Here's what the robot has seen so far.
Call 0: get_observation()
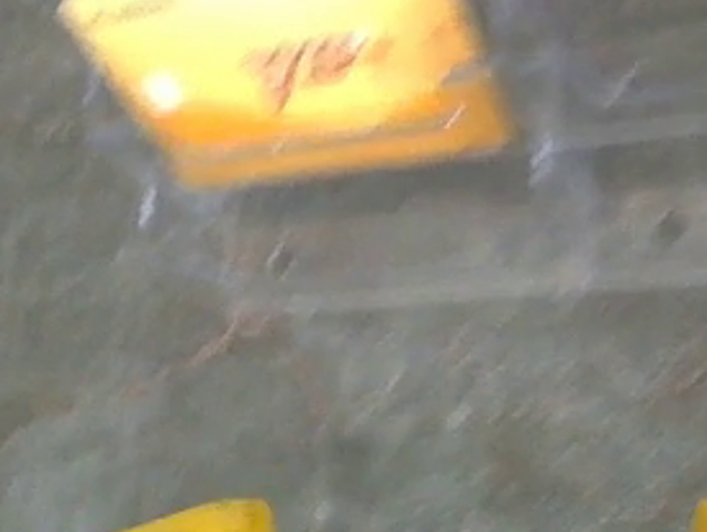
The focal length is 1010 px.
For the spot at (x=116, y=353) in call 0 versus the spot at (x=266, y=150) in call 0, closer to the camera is the spot at (x=266, y=150) in call 0.
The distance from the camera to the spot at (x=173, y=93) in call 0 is 22.3 cm.
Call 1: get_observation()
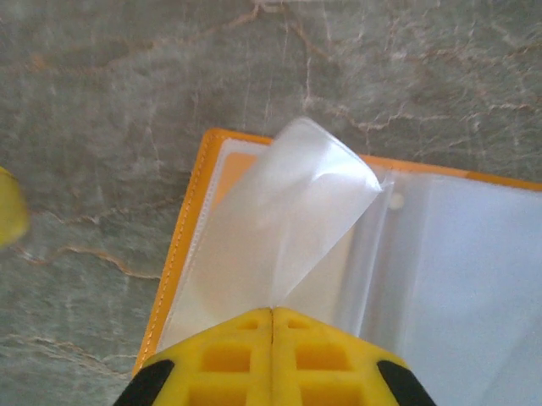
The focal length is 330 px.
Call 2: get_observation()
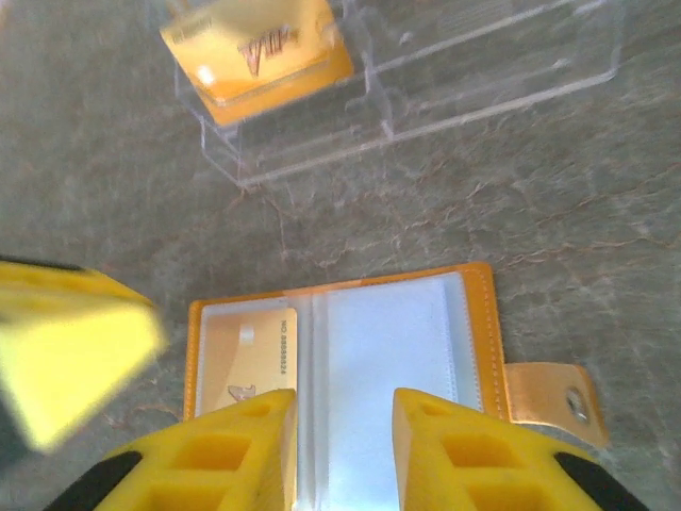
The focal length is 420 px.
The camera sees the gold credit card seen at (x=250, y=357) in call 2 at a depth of 20.4 cm.
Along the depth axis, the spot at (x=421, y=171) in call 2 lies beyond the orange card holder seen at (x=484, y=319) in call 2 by 3.6 cm.
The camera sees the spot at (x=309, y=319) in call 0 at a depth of 25.2 cm.
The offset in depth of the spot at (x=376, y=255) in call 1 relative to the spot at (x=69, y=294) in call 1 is -3.3 cm.
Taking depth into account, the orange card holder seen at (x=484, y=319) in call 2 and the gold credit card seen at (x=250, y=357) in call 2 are 11.2 cm apart.
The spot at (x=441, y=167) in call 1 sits 11.9 cm from the camera.
